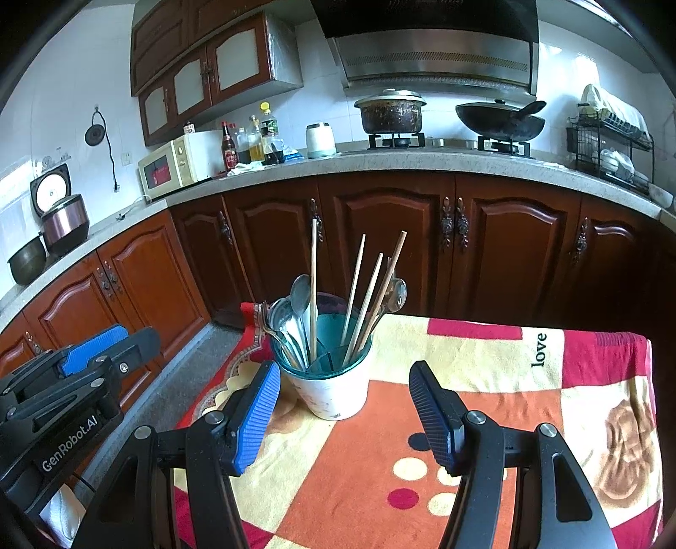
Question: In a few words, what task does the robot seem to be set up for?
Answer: Possibly handling or sorting utensils

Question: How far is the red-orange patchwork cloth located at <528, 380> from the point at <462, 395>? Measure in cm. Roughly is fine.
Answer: 12 centimetres

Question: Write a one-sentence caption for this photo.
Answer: Robot grippers face a small pot of chopsticks and spoons on a colourful patterned cloth in a kitchen.

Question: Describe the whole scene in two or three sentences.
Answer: Black robot grippers with blue pads reach over a table covered by a colourful cloth, where a white and teal container holds eating utensils. Behind it, a curved-looking kitchen counter with reddish-brown wooden cabinets holds a pot and a wok on the stove, along with bottles, a small oven-like appliance and a dish rack. A range hood hangs above the stove against a white tiled wall.

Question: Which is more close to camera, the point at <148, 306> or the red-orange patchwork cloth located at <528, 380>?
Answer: the red-orange patchwork cloth located at <528, 380>

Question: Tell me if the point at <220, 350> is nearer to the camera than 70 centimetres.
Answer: no

